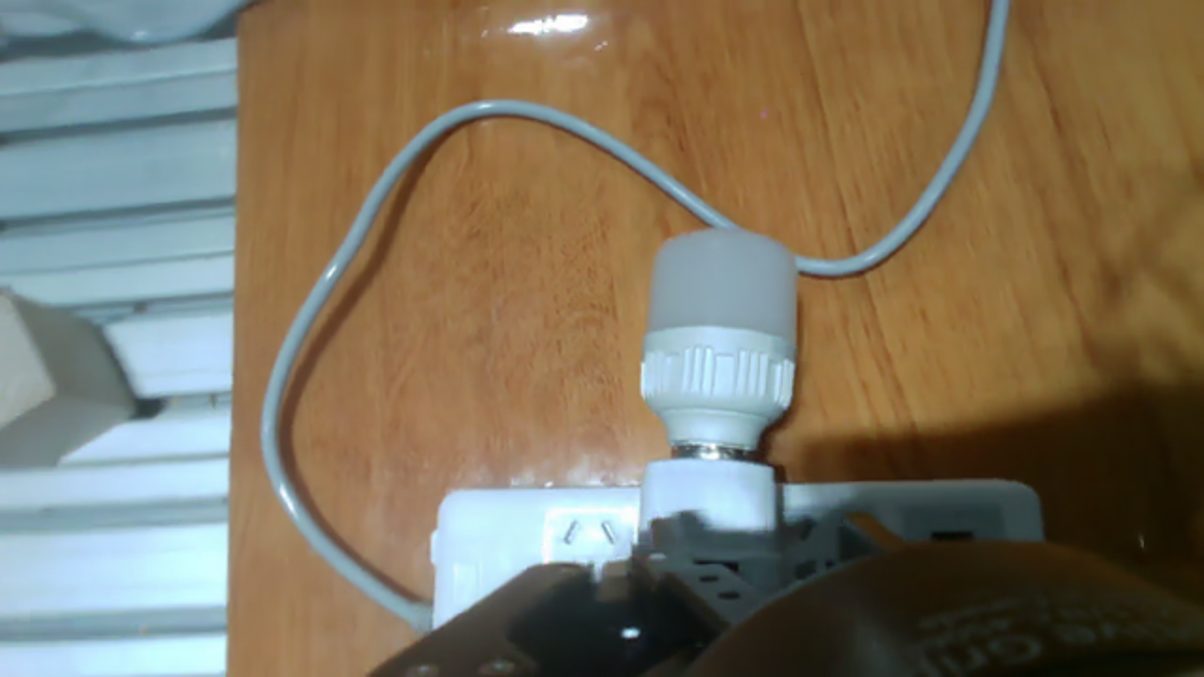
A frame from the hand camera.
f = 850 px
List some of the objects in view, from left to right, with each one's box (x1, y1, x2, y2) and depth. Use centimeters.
1. white box: [0, 291, 135, 466], 32.5 cm
2. white power strip: [431, 480, 1044, 626], 30.9 cm
3. white bulb socket adapter: [642, 229, 798, 459], 25.1 cm

